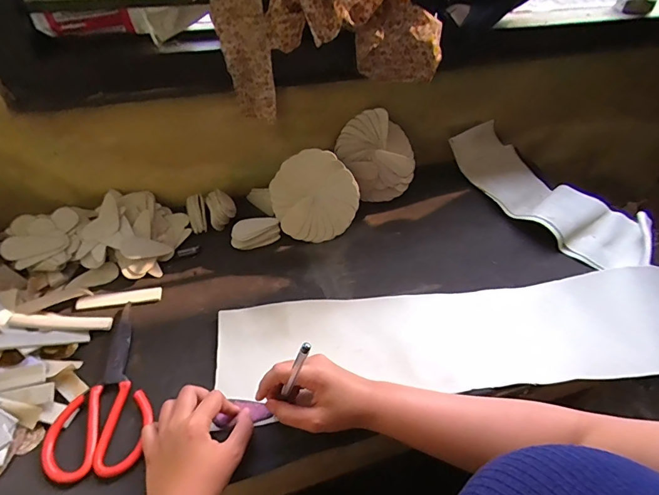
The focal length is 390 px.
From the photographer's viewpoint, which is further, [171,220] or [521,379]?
[171,220]

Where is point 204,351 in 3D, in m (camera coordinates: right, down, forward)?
(-0.155, 0.128, 0.488)

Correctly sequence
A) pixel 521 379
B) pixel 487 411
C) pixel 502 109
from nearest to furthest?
pixel 487 411 → pixel 521 379 → pixel 502 109

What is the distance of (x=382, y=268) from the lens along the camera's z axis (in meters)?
0.60

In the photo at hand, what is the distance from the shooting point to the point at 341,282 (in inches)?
22.65

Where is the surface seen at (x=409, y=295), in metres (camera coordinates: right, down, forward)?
(0.112, 0.067, 0.549)

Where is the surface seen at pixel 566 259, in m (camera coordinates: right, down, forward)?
(0.365, 0.019, 0.608)

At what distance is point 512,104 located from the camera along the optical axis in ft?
2.79

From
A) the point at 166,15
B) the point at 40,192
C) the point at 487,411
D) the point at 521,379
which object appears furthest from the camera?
the point at 40,192

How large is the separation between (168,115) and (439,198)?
459 mm

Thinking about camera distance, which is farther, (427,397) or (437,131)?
(437,131)

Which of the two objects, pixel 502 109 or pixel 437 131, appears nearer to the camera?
pixel 437 131

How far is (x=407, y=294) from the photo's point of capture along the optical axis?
1.824 ft

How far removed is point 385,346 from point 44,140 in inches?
21.55

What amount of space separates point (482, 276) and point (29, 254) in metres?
0.64

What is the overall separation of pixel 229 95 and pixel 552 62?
22.83 inches

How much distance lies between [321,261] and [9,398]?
1.319ft

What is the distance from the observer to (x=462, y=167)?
0.74 m

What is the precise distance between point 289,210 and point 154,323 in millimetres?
249

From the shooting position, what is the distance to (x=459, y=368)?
47.3cm

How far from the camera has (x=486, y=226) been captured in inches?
25.77

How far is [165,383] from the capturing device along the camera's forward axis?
0.46m

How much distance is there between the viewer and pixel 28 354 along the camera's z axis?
0.46 meters
